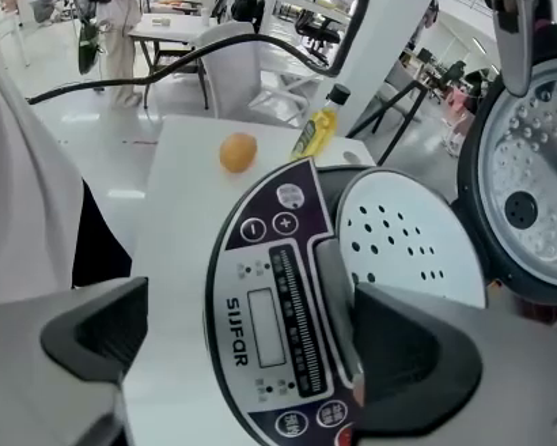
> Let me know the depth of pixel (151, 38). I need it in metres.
0.819 m
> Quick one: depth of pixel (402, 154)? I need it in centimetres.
179.6 cm
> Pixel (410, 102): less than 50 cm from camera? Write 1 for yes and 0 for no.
0
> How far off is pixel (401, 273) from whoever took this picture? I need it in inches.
8.9 in
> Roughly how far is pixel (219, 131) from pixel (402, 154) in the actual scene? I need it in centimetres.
196.6 cm
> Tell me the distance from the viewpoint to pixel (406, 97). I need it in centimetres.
101.7 cm
